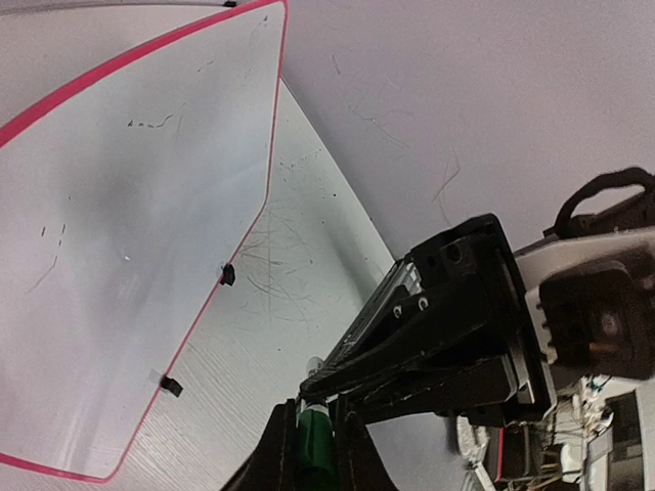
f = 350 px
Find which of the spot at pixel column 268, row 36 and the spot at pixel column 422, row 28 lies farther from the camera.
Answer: the spot at pixel column 422, row 28
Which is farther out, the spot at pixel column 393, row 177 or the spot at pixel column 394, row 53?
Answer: the spot at pixel column 393, row 177
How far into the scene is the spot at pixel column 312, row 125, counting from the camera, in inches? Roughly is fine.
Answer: approx. 30 in
